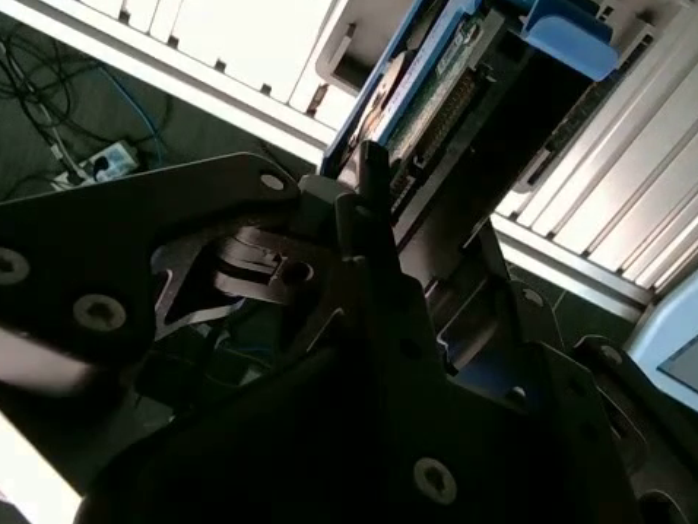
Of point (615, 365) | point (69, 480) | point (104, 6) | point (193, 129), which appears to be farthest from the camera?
point (193, 129)

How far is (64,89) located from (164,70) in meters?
1.05

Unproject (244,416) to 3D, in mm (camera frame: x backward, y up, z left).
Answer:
(-73, -19, 13)

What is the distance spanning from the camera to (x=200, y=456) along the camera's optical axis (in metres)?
0.07

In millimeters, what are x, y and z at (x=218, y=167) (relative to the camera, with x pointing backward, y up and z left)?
(-109, 18, 25)

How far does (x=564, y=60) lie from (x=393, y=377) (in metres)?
0.07

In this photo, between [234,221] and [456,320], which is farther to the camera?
[456,320]

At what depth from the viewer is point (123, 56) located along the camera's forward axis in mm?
453

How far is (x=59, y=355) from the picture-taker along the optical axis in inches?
2.60

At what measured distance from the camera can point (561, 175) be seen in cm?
48.4

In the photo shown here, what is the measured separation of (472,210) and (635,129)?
0.40 metres

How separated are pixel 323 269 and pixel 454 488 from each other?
5.3 centimetres

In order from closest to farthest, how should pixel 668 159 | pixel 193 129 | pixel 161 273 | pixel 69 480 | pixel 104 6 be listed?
pixel 69 480, pixel 161 273, pixel 104 6, pixel 668 159, pixel 193 129

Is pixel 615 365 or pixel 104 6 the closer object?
pixel 615 365

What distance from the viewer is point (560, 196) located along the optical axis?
49.4 centimetres

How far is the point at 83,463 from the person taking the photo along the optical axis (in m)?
0.07

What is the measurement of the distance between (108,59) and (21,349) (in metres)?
0.45

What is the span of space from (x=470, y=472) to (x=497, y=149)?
0.242 ft

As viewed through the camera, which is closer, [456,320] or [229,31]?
[456,320]

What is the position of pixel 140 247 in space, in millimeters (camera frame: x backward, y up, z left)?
(-84, 2, 30)

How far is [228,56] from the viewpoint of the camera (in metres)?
0.45

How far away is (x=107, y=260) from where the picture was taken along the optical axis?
7.9 cm

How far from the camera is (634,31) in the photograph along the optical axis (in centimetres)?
39.5
